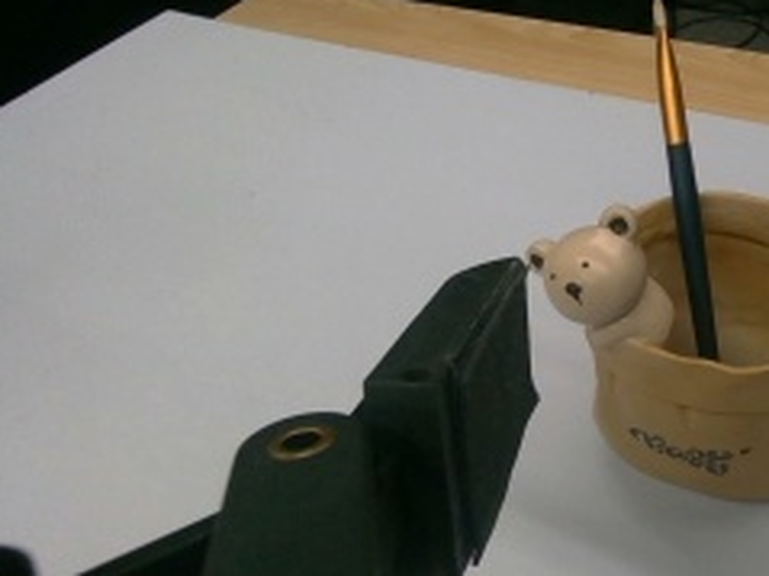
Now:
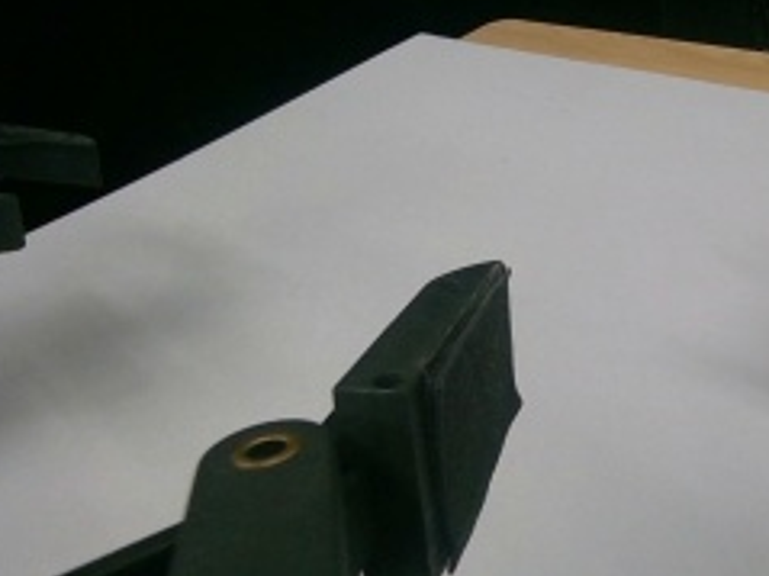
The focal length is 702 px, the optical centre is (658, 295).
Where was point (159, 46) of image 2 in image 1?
out of view
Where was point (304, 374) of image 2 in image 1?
out of view
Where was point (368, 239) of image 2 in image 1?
[68, 320]
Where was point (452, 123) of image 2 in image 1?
[192, 142]
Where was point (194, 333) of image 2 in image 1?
out of view
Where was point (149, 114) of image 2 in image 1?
out of view
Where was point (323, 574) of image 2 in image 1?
on the gripper
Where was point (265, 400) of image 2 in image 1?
out of view
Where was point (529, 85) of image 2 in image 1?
[290, 84]
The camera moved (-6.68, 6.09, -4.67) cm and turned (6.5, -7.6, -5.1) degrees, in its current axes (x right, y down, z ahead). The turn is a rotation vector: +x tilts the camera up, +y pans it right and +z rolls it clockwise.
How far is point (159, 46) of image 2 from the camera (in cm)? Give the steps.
In image 1: out of view, so can't triangulate
Depth by eye ≈ 82.4 cm
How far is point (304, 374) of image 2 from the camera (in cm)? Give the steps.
In image 1: out of view, so can't triangulate
Depth by eye ≈ 33.2 cm
